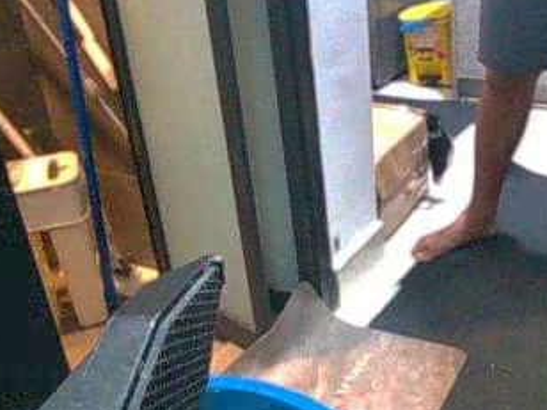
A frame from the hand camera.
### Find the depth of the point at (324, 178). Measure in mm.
around 1271 mm

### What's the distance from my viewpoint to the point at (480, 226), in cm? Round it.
around 148 cm

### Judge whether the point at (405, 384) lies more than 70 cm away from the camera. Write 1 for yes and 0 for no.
1

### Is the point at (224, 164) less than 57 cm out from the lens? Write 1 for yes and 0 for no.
0

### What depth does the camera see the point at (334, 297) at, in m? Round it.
around 1.35 m

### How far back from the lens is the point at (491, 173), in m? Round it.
around 1.43 m

